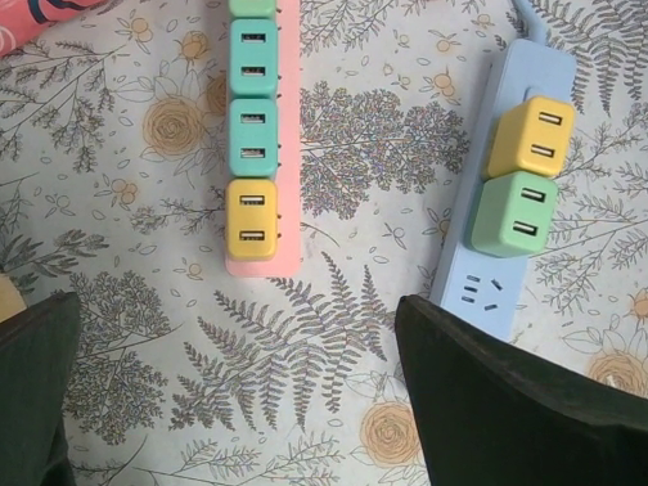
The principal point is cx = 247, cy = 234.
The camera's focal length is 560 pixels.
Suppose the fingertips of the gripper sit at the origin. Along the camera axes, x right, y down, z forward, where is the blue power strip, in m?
(0.177, -0.118, 0.185)

